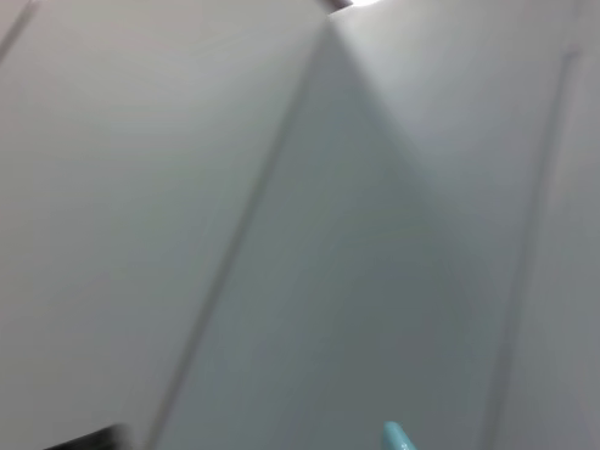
Compare the depth of the surface at (567, 254) and the surface at (413, 200); which is closer to the camera? Answer in JSON. -> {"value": "surface at (567, 254)"}
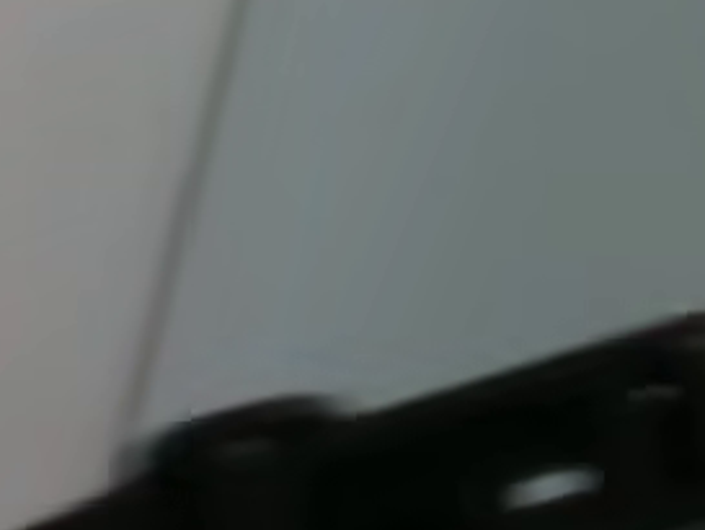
Compare the depth of the surface at (58, 427) and the surface at (597, 130); which is closer to the camera? Answer in JSON. -> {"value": "surface at (597, 130)"}
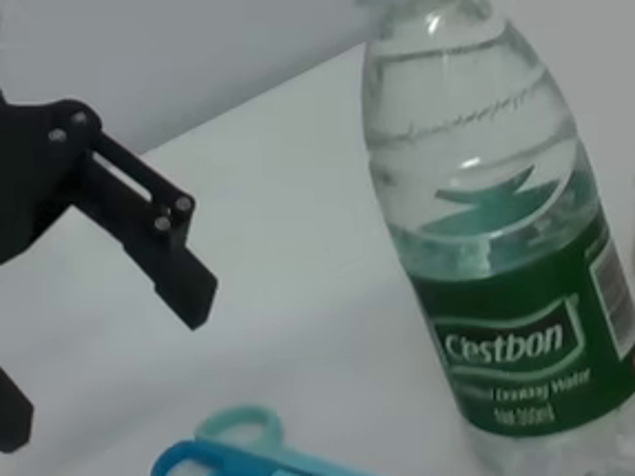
Compare the depth of the surface at (567, 12) and the surface at (569, 335); which is closer to the camera? Answer in JSON. -> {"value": "surface at (569, 335)"}
